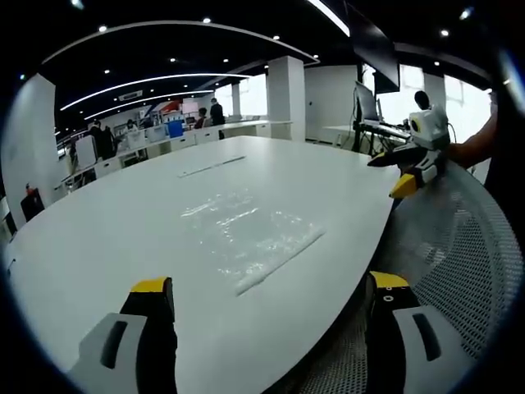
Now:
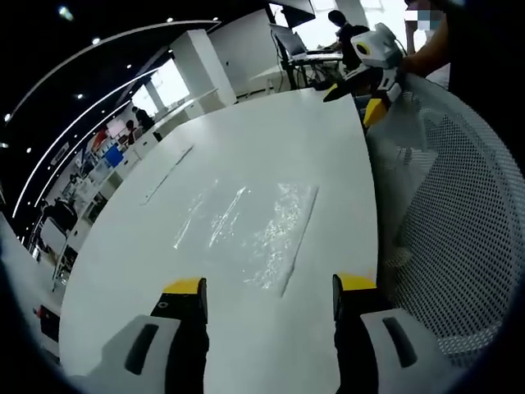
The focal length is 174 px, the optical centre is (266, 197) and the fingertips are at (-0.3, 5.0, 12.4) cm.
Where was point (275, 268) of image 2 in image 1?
[249, 273]
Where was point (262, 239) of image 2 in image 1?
[254, 248]
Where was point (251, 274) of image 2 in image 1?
[227, 267]
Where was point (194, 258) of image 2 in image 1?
[188, 237]
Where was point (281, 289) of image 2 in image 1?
[241, 290]
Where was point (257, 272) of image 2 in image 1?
[232, 269]
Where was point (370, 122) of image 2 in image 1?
[397, 195]
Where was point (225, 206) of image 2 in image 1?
[237, 213]
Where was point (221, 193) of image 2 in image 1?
[242, 200]
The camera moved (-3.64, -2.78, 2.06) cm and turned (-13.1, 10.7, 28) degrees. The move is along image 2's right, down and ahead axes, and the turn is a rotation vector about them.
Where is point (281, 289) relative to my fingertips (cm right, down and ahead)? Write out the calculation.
In image 1: (241, 290)
Lens distortion: noticeable, but triangulation still works here
Without the rotation = (241, 290) rotated by (13.1, -10.7, -28) degrees = (247, 254)
Disparity in y = 254 - 289 = -35 px
Pixels from centre = 254 - 197 = 57 px
Depth = (focal length * move down - pixels from centre * move ahead) / disparity = (174 * (-2.78) - 57 * 2.06) / (-35) = (-483.72 - 117.42) / (-35) = -601.14 / (-35) = 17.2 cm
Right of the camera: about 1.6 cm
Down from the camera: about 10.1 cm
From the fingertips = (right, down, depth) - fingertips = (1.6, 10.1, 17.2) - (-0.3, 5.0, 12.4) = (1.9, 5.1, 4.8) cm
Would closing now pinch that exact spot? no
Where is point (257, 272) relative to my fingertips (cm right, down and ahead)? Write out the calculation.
In image 1: (232, 269)
Lens distortion: small
Without the rotation = (232, 269) rotated by (13.1, -10.7, -28) degrees = (230, 243)
Disparity in y = 243 - 272 = -29 px
Pixels from centre = 243 - 197 = 46 px
Depth = (focal length * move down - pixels from centre * move ahead) / disparity = (174 * (-2.78) - 46 * 2.06) / (-29) = (-483.72 - 94.76) / (-29) = -578.48 / (-29) = 19.9 cm
Right of the camera: about -1.1 cm
Down from the camera: about 9.3 cm
From the fingertips = (right, down, depth) - fingertips = (-1.1, 9.3, 19.9) - (-0.3, 5.0, 12.4) = (-0.8, 4.3, 7.5) cm
Would closing now pinch that exact spot? no
